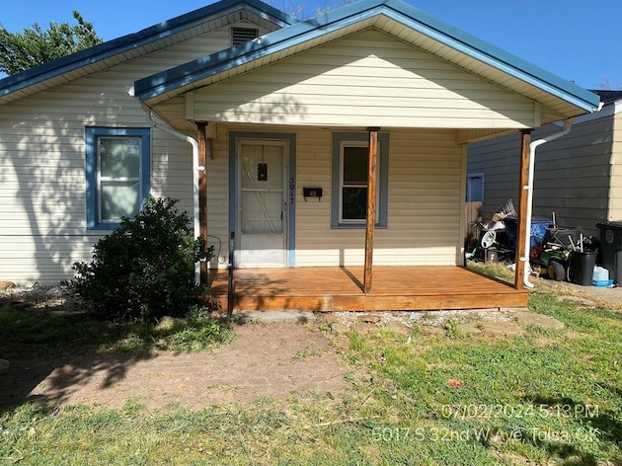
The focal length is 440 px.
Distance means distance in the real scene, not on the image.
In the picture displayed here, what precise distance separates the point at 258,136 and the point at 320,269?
2501 millimetres

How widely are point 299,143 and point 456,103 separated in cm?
280

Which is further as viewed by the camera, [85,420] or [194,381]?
[194,381]

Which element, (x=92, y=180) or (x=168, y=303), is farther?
(x=92, y=180)

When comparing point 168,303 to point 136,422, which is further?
point 168,303

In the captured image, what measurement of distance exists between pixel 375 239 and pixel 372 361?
3.89 metres

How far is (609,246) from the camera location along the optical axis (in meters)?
8.13

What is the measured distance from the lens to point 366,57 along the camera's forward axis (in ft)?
18.3

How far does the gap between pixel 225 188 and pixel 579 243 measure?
679 cm

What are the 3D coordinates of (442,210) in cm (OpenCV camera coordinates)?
(243, -41, 816)

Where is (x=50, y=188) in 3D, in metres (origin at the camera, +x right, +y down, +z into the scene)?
(-4.23, -0.73, 7.20)

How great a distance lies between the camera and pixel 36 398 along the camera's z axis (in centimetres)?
347

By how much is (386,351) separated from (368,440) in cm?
163

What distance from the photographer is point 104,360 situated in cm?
426

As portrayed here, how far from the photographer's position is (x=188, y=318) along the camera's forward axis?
527 cm

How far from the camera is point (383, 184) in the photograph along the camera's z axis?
7.92 meters

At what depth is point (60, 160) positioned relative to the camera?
23.6ft

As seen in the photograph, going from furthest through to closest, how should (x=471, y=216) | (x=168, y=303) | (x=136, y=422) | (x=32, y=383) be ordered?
1. (x=471, y=216)
2. (x=168, y=303)
3. (x=32, y=383)
4. (x=136, y=422)

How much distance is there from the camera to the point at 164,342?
4.74 m

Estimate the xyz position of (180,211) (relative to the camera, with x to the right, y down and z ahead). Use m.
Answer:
(-2.20, -0.36, 7.44)

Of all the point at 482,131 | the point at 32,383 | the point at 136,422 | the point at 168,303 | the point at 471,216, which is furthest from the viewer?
the point at 471,216

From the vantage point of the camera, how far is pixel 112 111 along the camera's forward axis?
720 cm

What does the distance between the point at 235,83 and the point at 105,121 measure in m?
3.03
